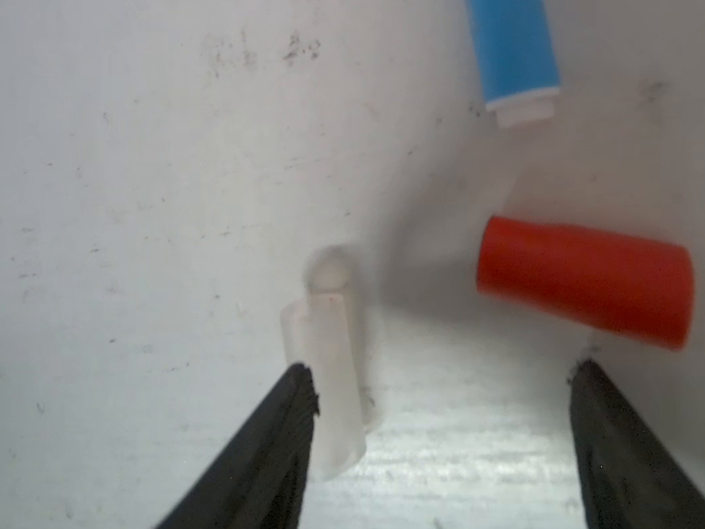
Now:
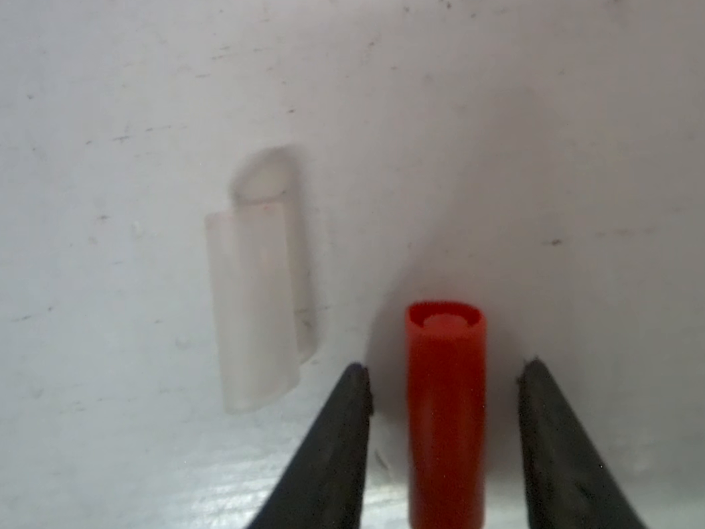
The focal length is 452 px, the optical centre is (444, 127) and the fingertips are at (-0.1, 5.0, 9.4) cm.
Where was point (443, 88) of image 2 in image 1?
[477, 192]
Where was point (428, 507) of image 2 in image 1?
out of view
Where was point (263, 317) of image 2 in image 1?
[335, 392]
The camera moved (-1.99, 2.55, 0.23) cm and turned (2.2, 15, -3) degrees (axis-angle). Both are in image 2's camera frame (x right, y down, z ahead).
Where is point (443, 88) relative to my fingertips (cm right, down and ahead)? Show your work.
Match in image 1: (477, 192)
Lens distortion: small
With the camera's turn undone = (477, 192) rotated by (-2.2, -15, 3) degrees = (353, 210)
Disparity in y = 210 − 88 = 122 px
Pixels from centre = 210 − 127 = 83 px
Depth = (focal length × move down − pixels from centre × move ahead) ÷ disparity = (452 × 2.55 − 83 × 0.23) ÷ 122 = (1152.6 − 19.09) ÷ 122 = 1133.51 ÷ 122 = 9.3 cm
Right of the camera = (x − centre x) × depth ÷ focal length = (443 − 444) × 9.3 ÷ 452 = 0.0 cm
Down from the camera = (y − centre y) × depth ÷ focal length = (88 − 127) × 9.3 ÷ 452 = -0.8 cm
Offset = (right, down, depth) − fingertips = (0.0, -0.8, 9.3) − (-0.1, 5.0, 9.4) = (0.1, -5.8, -0.1) cm
If I closed now, would that point be between the fingertips? no
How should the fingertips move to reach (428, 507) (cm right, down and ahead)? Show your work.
Match in image 1: out of view, so can't triangulate
Estimated depth ≈ 9.0 cm
Right of the camera ≈ -0.3 cm
Down from the camera ≈ 7.1 cm
Offset = (right, down, depth) − fingertips = (-0.3, 7.1, 9.0) − (-0.1, 5.0, 9.4) = (-0.2, 2.1, -0.4) cm
If I closed now, would that point be between the fingertips? maybe
